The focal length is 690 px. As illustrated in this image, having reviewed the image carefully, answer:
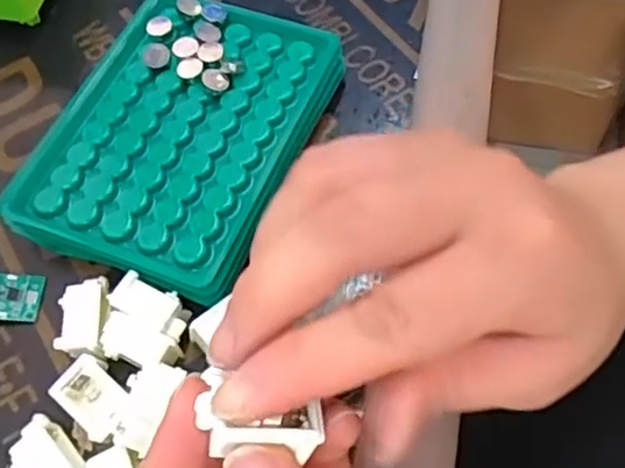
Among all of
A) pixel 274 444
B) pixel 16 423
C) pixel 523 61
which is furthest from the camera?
pixel 523 61

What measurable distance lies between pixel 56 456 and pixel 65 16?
0.218 m

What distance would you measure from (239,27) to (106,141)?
78 millimetres

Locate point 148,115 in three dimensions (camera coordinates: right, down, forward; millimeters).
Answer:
(-69, -50, 293)

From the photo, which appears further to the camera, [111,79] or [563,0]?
[563,0]

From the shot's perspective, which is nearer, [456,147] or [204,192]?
[456,147]

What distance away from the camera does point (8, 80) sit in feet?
1.096

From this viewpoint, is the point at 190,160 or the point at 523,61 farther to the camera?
the point at 523,61

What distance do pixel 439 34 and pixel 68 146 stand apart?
0.177 metres

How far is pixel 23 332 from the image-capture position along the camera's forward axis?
10.74 inches

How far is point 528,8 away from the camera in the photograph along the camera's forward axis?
901 mm

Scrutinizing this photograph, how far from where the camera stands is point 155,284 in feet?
0.857

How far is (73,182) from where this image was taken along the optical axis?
282 millimetres

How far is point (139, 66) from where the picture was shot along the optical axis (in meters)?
0.303

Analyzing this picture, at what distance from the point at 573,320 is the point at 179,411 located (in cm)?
9.7

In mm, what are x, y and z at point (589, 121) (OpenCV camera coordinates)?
(422, -171, 1030)

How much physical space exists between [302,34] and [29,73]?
0.135m

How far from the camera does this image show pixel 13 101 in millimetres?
328

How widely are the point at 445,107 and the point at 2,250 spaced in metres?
0.195

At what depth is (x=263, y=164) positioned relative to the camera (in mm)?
281

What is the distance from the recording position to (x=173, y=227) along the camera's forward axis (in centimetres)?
26.8

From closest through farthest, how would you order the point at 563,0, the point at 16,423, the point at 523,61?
the point at 16,423, the point at 563,0, the point at 523,61

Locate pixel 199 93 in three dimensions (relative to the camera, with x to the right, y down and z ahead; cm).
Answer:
(-4.8, -6.0, 29.4)
